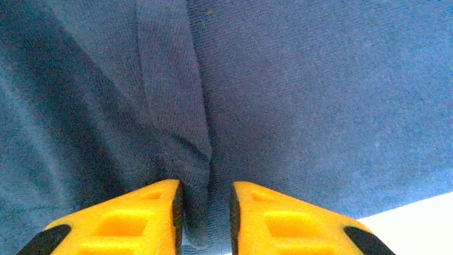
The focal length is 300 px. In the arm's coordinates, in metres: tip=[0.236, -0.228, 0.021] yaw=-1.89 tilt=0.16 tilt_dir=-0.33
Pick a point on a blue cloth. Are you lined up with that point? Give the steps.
Blue cloth: pixel (210, 44)
Going straight down, the gripper lands at: (206, 195)
Error right in the image ≈ 0.000 m
Error up in the image ≈ 0.047 m
Image right, in the arm's axes = (cos(yaw), sin(yaw)) = (cos(-1.89), sin(-1.89)) = (-0.314, -0.949)
Image up, in the arm's axes = (-sin(yaw), cos(yaw)) = (0.949, -0.314)
Move = error right × image right + error up × image up = 0.000 × (-0.314, -0.949) + 0.047 × (0.949, -0.314) = (0.045, -0.015) m
New position = tip + move = (0.236, -0.228) + (0.045, -0.015) = (0.281, -0.243) m
Length of the move = √(0.045² + (-0.015)²) = 0.047 m
Lined up (within 0.02 m)? 0.047 ≥ 0.02, so no
